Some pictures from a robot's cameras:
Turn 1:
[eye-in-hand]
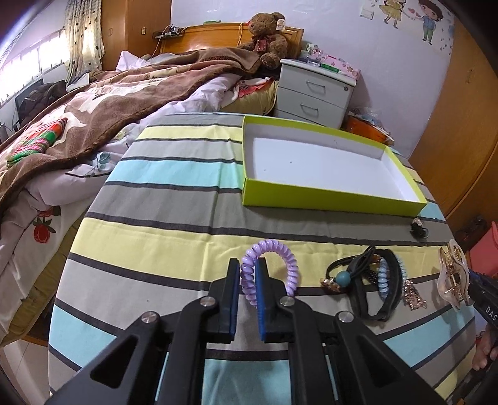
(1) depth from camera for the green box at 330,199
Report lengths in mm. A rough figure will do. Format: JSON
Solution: {"value_mm": 181}
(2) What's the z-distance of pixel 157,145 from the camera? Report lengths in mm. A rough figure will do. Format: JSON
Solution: {"value_mm": 249}
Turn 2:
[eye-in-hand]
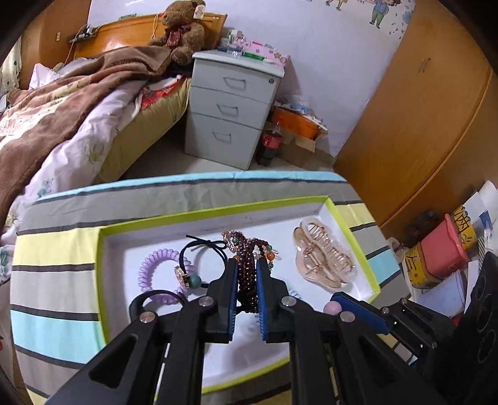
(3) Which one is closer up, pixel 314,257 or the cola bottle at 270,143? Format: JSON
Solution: {"value": "pixel 314,257"}
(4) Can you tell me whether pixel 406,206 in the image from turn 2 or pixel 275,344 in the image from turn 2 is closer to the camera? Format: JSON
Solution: {"value": "pixel 275,344 in the image from turn 2"}
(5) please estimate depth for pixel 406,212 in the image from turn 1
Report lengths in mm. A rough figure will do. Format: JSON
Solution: {"value_mm": 202}
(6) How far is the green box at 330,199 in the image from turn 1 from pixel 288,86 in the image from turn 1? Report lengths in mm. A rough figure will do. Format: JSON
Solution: {"value_mm": 935}
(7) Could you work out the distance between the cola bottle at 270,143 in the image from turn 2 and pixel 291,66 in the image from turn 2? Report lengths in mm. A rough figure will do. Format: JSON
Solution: {"value_mm": 564}
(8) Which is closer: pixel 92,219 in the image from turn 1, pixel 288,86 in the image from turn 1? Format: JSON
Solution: {"value": "pixel 92,219 in the image from turn 1"}
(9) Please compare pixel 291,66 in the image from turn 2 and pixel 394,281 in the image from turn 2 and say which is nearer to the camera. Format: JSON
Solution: {"value": "pixel 394,281 in the image from turn 2"}
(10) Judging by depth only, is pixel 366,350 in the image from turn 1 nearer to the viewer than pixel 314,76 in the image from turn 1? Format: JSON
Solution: {"value": true}
